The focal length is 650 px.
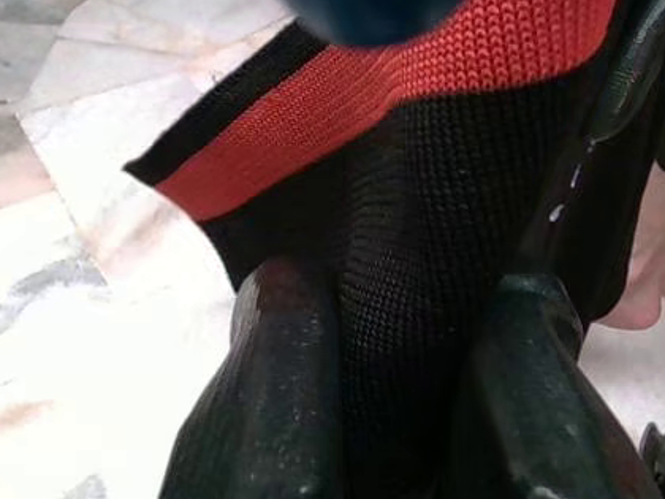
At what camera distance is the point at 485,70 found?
6.1 cm

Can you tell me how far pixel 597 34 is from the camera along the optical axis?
62mm

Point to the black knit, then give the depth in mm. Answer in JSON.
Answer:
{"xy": [455, 186], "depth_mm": 65}

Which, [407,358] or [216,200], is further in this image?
[216,200]

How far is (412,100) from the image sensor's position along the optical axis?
6.5cm

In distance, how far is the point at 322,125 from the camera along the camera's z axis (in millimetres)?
97

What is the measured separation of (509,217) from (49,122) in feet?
4.312

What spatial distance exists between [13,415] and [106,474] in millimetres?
174

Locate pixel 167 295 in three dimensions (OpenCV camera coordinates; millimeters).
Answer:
(-256, 71, 995)

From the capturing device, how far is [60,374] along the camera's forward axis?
36.83 inches

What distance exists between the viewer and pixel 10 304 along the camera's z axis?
1.009 metres

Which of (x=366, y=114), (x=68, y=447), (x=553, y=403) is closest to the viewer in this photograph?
(x=553, y=403)

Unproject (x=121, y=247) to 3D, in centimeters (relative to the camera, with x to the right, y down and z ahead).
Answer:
(-34.7, -0.3, 105.2)

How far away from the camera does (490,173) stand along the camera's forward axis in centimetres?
6.4

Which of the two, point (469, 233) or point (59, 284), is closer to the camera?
point (469, 233)

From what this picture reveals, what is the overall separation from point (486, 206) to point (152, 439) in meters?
0.888

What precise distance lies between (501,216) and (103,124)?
4.124 feet

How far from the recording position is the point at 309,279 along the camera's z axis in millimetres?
80
